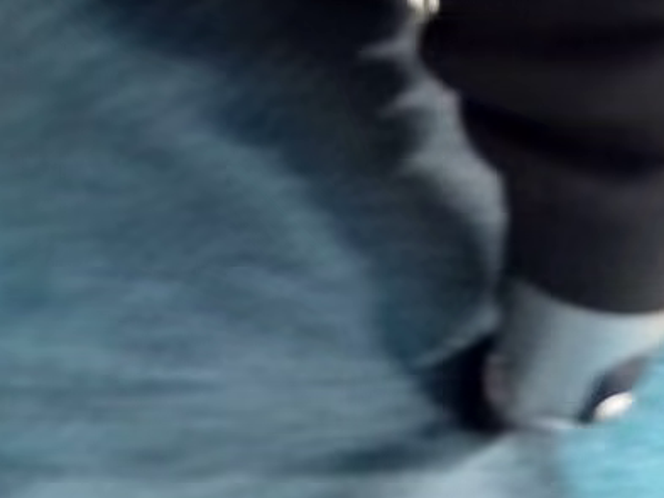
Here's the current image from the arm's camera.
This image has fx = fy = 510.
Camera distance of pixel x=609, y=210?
87 millimeters
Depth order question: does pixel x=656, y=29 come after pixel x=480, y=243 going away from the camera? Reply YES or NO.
NO
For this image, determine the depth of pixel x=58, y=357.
111 millimeters
